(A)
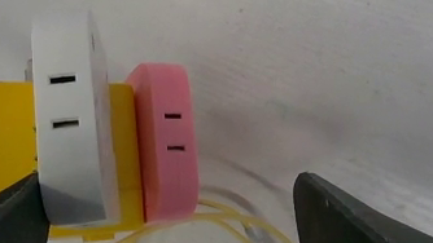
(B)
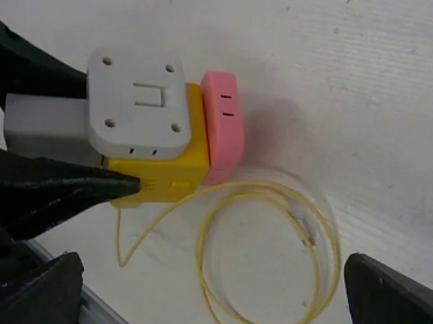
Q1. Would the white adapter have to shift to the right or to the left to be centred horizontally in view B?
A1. Right

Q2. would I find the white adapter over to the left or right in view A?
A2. Left

